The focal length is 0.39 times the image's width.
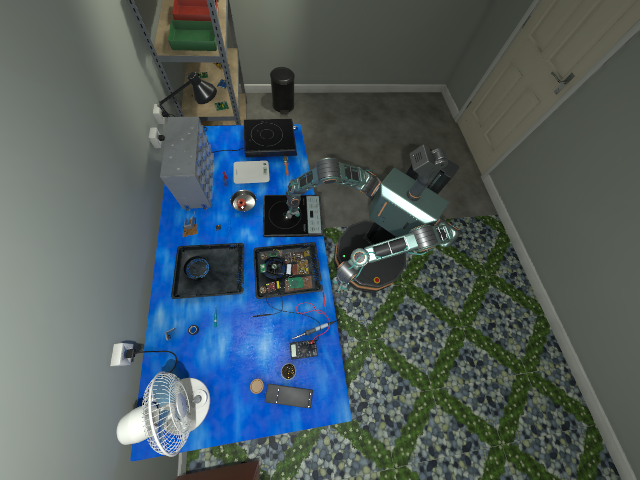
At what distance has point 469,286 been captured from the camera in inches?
91.63

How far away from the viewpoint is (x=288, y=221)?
155.9cm

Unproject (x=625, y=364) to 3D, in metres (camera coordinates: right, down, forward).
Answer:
(2.040, 0.831, 1.772)

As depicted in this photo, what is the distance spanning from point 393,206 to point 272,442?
169.0cm

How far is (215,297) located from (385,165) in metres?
2.19

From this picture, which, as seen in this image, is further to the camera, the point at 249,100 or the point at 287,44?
the point at 249,100

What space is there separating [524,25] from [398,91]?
1302 millimetres

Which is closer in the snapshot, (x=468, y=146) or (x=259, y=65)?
(x=259, y=65)

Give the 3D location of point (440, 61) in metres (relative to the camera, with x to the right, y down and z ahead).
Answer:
(1.386, -2.054, 3.052)

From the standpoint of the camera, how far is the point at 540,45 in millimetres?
2160

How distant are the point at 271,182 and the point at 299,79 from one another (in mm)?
1984

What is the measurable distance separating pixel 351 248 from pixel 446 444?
4.921 ft

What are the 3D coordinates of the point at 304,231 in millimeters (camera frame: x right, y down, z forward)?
(-90, -49, 1542)

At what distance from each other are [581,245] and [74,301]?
2.98 metres

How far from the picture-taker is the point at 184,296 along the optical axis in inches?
51.57

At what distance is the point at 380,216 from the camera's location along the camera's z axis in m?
1.46

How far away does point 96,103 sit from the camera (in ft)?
3.63

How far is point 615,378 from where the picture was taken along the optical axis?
183.3cm

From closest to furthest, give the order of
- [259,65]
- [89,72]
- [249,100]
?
1. [89,72]
2. [259,65]
3. [249,100]

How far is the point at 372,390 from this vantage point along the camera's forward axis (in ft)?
6.29

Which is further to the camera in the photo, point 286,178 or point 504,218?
point 504,218

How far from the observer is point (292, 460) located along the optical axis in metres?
1.71

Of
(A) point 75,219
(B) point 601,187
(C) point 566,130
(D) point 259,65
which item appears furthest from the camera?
(D) point 259,65
